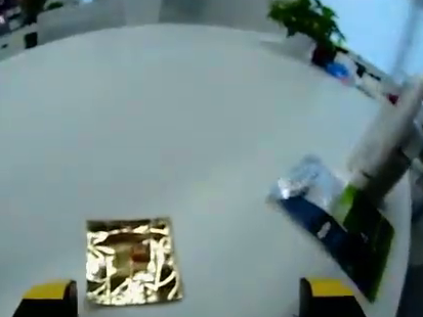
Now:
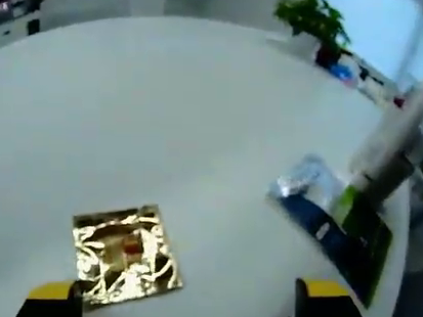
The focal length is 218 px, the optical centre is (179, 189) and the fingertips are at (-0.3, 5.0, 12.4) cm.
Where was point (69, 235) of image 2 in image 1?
[82, 238]
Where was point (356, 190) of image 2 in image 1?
[356, 189]
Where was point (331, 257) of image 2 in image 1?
[333, 254]
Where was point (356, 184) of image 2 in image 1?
[356, 182]
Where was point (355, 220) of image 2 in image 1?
[356, 217]
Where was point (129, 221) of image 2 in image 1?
[140, 230]
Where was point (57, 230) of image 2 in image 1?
[68, 237]
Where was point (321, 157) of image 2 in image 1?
[319, 158]
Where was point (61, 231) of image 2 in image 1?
[72, 238]
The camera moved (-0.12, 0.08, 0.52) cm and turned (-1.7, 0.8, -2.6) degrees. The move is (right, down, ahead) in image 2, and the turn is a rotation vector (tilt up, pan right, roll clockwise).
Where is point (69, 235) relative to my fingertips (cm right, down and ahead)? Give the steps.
Match in image 1: (82, 238)
Lens distortion: too large to triangulate
Depth ≈ 13.3 cm
Right of the camera ≈ -7.6 cm
Down from the camera ≈ 3.2 cm
From the fingertips = (right, down, depth) − fingertips = (-7.6, 3.2, 13.3) − (-0.3, 5.0, 12.4) = (-7.3, -1.8, 0.9) cm
Between the fingers? no
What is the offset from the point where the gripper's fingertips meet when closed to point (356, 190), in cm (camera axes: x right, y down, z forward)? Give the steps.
Match in image 1: (356, 189)
Lens distortion: too large to triangulate
Depth ≈ 19.6 cm
Right of the camera ≈ 21.1 cm
Down from the camera ≈ 0.1 cm
From the fingertips = (right, down, depth) − fingertips = (21.1, 0.1, 19.6) − (-0.3, 5.0, 12.4) = (21.4, -4.9, 7.2) cm
Between the fingers? no
